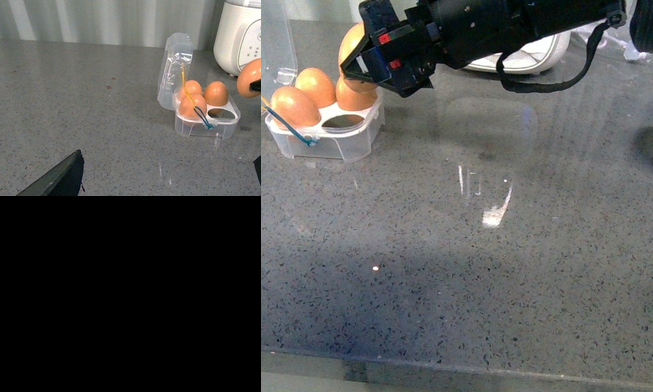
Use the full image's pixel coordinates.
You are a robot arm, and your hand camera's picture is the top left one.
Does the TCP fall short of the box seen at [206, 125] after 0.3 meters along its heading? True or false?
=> false
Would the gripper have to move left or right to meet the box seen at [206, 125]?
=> right
